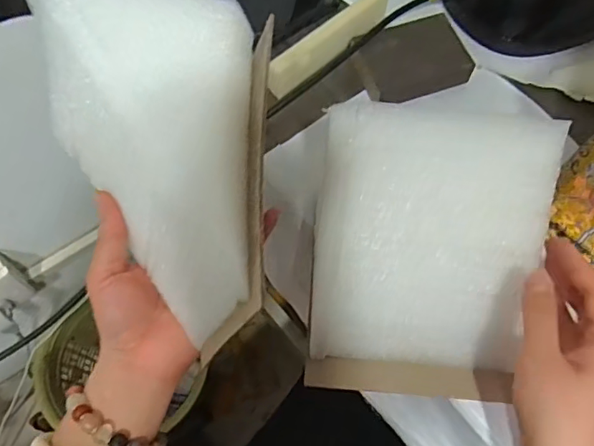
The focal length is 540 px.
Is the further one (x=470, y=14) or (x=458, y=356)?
(x=470, y=14)

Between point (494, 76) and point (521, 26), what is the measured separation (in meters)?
0.06

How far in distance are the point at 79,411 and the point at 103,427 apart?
2.0 centimetres

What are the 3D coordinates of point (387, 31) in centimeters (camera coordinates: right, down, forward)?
(8.5, -17.9, 50.6)

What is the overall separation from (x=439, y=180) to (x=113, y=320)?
23.7 cm

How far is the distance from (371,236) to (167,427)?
53.9 cm

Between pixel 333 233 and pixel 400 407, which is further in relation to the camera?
pixel 400 407

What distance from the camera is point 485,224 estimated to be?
0.38m

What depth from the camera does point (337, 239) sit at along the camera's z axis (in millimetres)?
388

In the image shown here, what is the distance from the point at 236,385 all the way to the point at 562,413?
2.758 ft

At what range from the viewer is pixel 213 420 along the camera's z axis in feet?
3.44

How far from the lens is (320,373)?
399mm

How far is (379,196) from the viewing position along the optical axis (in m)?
0.38

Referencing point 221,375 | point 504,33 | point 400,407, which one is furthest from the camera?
point 221,375

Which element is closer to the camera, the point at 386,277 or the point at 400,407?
the point at 386,277

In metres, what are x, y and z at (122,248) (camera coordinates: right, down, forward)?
(-0.116, 0.017, 0.361)

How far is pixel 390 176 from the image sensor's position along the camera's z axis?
1.226ft

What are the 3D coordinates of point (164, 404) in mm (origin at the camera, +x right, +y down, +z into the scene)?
(-91, 124, 371)

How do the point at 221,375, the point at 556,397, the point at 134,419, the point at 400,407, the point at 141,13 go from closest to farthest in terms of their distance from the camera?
the point at 141,13, the point at 556,397, the point at 134,419, the point at 400,407, the point at 221,375

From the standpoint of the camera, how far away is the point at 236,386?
1080 mm

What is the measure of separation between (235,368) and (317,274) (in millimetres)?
748

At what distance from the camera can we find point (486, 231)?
0.38 meters

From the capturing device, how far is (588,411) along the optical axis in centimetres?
31.2
